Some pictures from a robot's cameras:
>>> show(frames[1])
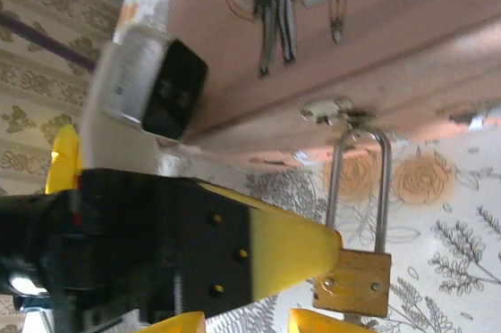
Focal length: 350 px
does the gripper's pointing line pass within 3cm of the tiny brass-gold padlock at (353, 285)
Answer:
No.
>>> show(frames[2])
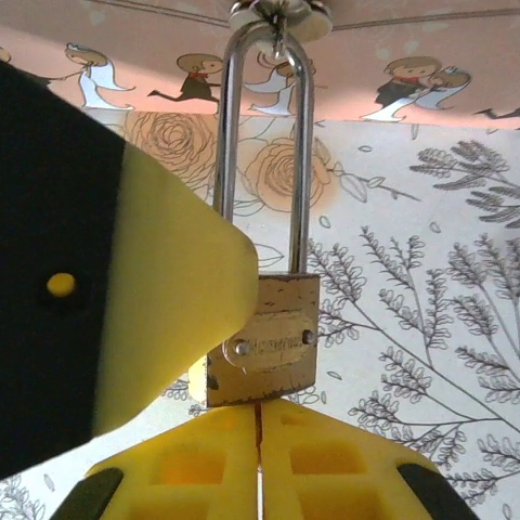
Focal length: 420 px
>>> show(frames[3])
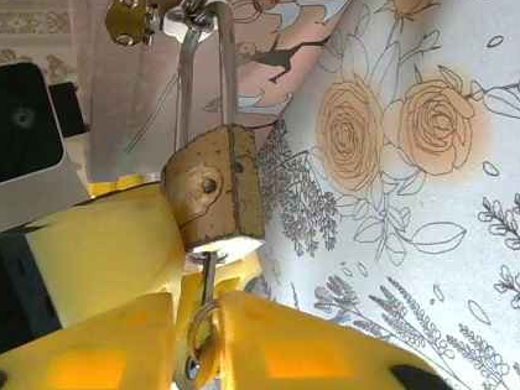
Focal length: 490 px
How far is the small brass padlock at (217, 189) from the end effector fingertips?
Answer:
I'd put it at 2.6cm.
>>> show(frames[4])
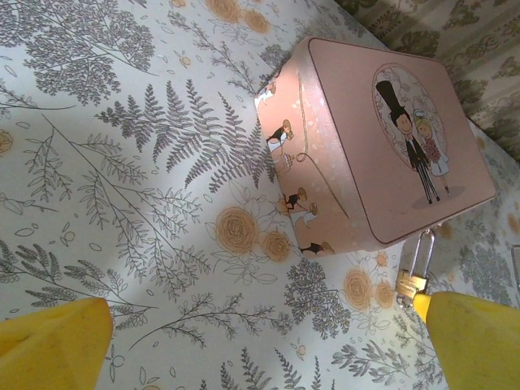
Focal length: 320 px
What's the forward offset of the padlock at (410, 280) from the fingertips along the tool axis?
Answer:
About 19.8cm.
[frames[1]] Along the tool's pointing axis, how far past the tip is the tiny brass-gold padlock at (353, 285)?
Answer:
4.1cm forward.
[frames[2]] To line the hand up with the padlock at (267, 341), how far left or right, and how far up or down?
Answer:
Go 0.1cm to the right and 2.2cm up.
